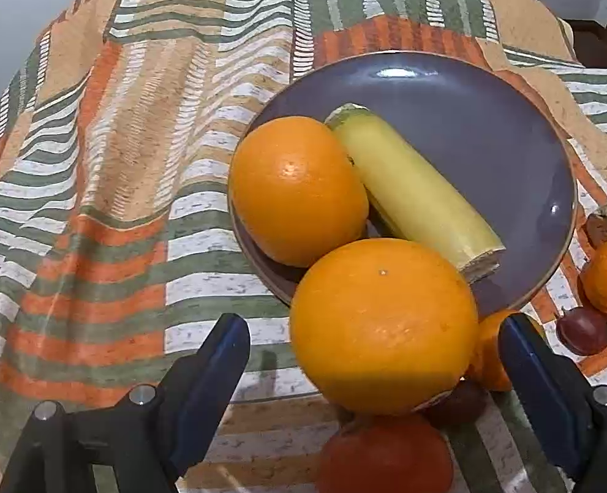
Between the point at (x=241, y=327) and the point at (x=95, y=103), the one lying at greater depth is the point at (x=95, y=103).
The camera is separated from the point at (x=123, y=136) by 23.2 cm.
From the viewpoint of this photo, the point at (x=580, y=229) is 16.5 cm away.
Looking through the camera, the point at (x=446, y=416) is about 12.9 cm away.
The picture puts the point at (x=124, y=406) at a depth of 7.3 cm.
